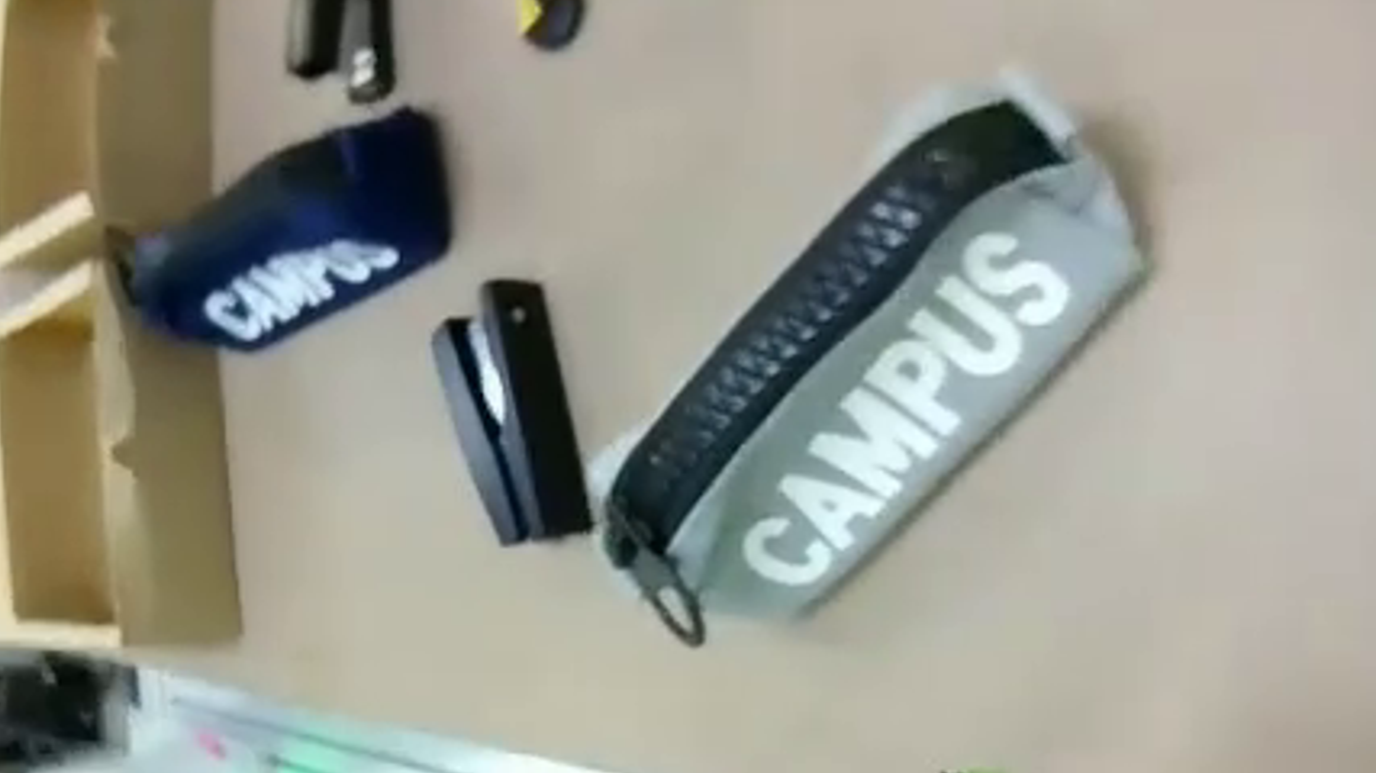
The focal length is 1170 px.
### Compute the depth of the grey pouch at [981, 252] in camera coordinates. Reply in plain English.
Roughly 34.1 cm from the viewpoint.

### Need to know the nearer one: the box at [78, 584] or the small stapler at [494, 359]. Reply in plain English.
It looks like the small stapler is nearer.

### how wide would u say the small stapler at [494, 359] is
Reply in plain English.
Somewhere near 5.2 cm.

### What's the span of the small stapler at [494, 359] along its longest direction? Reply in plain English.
11.5 cm or so.

